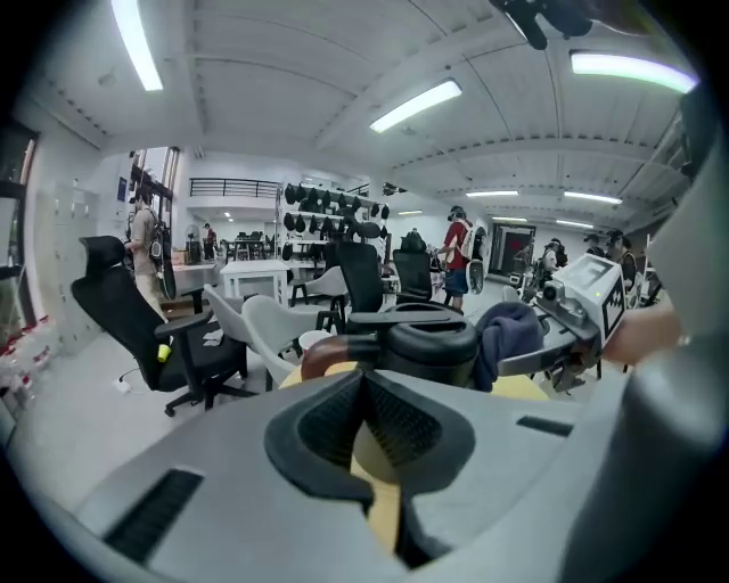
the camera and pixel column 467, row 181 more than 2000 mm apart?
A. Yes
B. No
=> A
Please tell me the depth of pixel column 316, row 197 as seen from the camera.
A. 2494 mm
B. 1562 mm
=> A
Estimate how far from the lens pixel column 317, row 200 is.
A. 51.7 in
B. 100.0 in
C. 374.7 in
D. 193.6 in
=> B
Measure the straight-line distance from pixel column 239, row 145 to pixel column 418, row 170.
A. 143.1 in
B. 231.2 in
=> A
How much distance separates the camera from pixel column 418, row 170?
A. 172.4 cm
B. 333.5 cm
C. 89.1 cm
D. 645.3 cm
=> B
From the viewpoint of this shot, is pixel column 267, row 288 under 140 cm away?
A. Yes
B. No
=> B
